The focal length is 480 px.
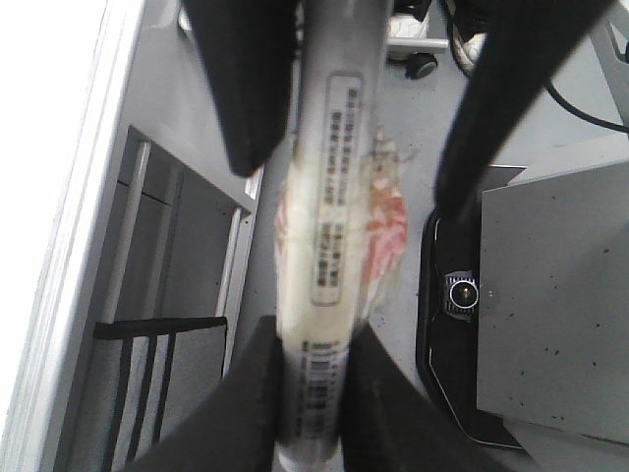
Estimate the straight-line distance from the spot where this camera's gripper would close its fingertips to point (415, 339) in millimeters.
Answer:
928

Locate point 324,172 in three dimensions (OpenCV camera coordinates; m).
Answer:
(0.002, -0.008, 0.085)

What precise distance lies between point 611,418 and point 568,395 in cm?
6.9

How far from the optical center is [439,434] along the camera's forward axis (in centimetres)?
7.1

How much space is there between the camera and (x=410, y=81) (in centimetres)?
111.0

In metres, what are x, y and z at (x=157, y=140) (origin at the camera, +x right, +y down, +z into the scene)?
(-0.128, -0.062, 0.395)

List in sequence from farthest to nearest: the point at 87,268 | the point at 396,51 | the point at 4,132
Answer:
the point at 396,51 → the point at 87,268 → the point at 4,132

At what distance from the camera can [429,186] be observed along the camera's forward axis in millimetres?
1056

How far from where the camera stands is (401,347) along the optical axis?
0.995 metres

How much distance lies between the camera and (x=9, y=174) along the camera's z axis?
0.239 meters

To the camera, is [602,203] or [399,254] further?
[602,203]

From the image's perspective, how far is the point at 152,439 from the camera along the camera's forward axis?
438 mm

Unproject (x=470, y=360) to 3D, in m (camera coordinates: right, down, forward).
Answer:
(0.265, 0.246, 0.835)

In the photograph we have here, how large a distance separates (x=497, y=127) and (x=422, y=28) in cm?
110.1

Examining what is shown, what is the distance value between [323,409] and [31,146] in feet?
0.716

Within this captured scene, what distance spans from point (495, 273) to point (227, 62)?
0.762m

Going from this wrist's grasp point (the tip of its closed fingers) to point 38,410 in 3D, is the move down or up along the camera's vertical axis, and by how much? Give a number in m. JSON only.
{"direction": "down", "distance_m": 0.063}

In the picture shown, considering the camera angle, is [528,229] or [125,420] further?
[528,229]

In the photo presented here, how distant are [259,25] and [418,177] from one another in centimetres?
101.9

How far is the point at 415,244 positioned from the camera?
103.4cm

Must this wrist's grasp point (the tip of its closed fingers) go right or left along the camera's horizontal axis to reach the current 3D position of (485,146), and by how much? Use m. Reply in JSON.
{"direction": "right", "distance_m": 0.025}

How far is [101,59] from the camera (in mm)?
268

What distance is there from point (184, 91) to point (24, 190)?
8.95 inches

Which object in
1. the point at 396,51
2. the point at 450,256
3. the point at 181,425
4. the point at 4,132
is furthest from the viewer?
the point at 396,51

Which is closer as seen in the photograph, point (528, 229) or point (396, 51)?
point (528, 229)

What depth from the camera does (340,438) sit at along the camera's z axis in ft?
0.346

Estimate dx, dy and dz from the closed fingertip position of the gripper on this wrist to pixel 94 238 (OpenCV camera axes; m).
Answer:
(-0.119, -0.021, 0.148)
